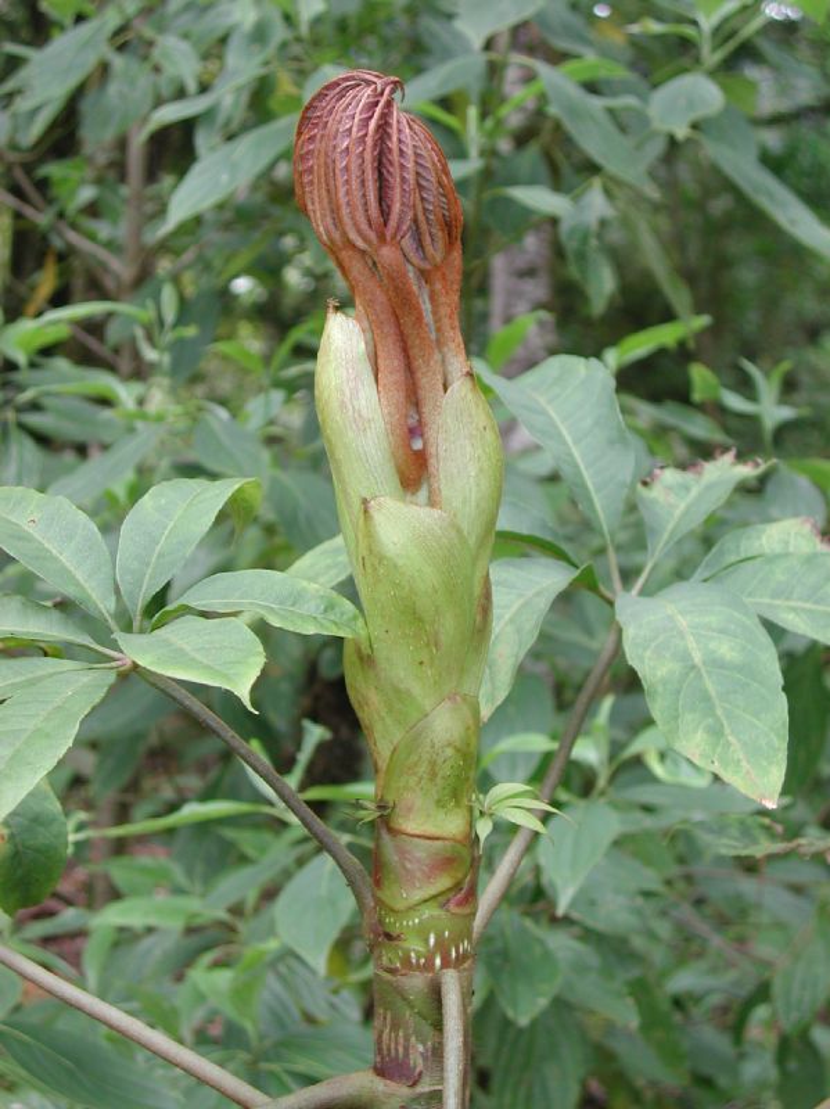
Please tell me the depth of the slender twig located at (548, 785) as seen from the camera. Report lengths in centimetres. 59.8
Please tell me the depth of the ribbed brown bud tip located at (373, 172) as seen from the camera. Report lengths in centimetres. 48.7
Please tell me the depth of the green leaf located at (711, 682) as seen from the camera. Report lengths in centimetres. 55.7
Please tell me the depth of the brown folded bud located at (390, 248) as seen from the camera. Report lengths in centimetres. 48.9
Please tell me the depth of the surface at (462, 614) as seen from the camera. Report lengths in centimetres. 48.7
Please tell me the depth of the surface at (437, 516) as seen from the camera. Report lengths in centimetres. 48.0
